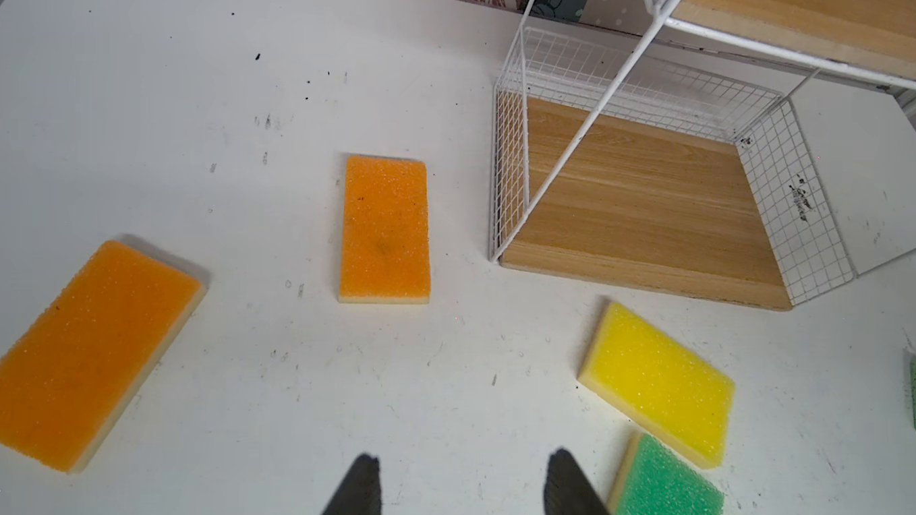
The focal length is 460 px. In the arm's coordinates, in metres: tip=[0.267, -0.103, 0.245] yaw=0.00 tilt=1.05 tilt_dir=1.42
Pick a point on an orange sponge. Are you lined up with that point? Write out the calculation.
Orange sponge: pixel (52, 396)
Where the gripper would land if lowered vertically: (364, 506)
Error right in the image ≈ -0.182 m
Error up in the image ≈ 0.050 m
Image right, in the arm's axes = (cos(yaw), sin(yaw)) = (cos(0.00), sin(0.00)) = (1.000, 0.000)
Image up, in the arm's axes = (-sin(yaw), cos(yaw)) = (0.000, 1.000)
Move = error right × image right + error up × image up = -0.182 × (1.000, 0.000) + 0.050 × (0.000, 1.000) = (-0.182, 0.050) m
Goal = tip + move = (0.267, -0.103) + (-0.182, 0.050) = (0.085, -0.053) m
Length of the move = √((-0.182)² + 0.050²) = 0.189 m
Lined up (within 0.02 m)? 0.189 ≥ 0.02, so no
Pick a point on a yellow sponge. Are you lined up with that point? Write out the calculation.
Yellow sponge: pixel (641, 371)
Where the gripper would land if lowered vertically: (364, 506)
Error right in the image ≈ 0.204 m
Error up in the image ≈ 0.083 m
Image right, in the arm's axes = (cos(yaw), sin(yaw)) = (cos(0.00), sin(0.00)) = (1.000, 0.000)
Image up, in the arm's axes = (-sin(yaw), cos(yaw)) = (0.000, 1.000)
Move = error right × image right + error up × image up = 0.204 × (1.000, 0.000) + 0.083 × (0.000, 1.000) = (0.204, 0.083) m
Goal = tip + move = (0.267, -0.103) + (0.204, 0.083) = (0.471, -0.020) m
Length of the move = √(0.204² + 0.083²) = 0.220 m
Lined up (within 0.02 m)? 0.220 ≥ 0.02, so no
